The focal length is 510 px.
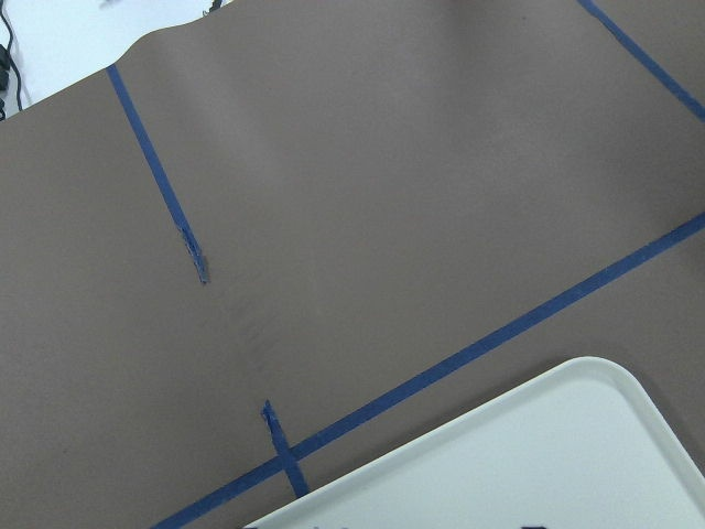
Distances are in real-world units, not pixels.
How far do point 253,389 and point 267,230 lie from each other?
0.125 m

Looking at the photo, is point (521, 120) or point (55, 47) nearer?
point (521, 120)

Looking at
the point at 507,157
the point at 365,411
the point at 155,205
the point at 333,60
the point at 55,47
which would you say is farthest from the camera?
the point at 55,47

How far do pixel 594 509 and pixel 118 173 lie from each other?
44.5 centimetres

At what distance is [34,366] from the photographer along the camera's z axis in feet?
1.305

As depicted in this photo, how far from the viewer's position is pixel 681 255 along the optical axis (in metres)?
0.362

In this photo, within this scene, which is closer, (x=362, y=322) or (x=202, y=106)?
(x=362, y=322)

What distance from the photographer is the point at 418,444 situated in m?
0.338

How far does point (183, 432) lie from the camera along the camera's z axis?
366 millimetres

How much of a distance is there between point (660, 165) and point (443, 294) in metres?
0.193

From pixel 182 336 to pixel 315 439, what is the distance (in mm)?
129

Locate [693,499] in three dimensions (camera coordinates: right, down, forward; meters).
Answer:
(0.208, 0.142, 0.310)

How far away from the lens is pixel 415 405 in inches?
13.85

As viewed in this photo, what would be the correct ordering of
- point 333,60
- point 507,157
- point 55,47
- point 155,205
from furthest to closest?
point 55,47
point 333,60
point 155,205
point 507,157

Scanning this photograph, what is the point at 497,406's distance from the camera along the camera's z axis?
342mm

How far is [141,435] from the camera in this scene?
369mm

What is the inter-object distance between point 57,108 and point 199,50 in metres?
0.146

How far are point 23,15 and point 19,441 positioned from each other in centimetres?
56.3

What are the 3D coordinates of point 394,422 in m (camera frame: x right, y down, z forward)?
(0.029, 0.106, 0.350)

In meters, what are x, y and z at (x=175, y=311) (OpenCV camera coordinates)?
(-0.138, 0.034, 0.399)

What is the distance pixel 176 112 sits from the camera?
46.5 centimetres

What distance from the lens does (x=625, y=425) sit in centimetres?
32.9

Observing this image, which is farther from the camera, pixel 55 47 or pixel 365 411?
pixel 55 47
